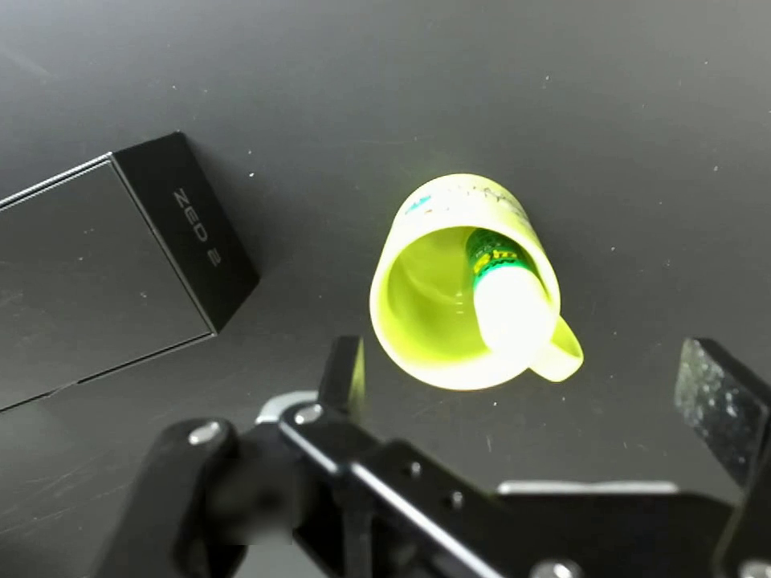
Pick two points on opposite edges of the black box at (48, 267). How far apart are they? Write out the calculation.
Real size: about 10.4 cm
Edges: (21, 192), (89, 379)
Apparent size = sqrt((89 - 21)^2 + (379 - 192)^2) = 199 px
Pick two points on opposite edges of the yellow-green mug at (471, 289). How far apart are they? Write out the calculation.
Real size: about 8.5 cm
Edges: (373, 324), (548, 262)
Apparent size = sqrt((548 - 373)^2 + (324 - 262)^2) = 186 px
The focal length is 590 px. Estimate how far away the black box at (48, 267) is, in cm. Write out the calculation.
Depth = focal length * real size / apparent size = 590 * 10.4 / 199 = 30.8 cm
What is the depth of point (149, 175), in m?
0.296
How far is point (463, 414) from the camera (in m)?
0.412
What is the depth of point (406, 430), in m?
0.420
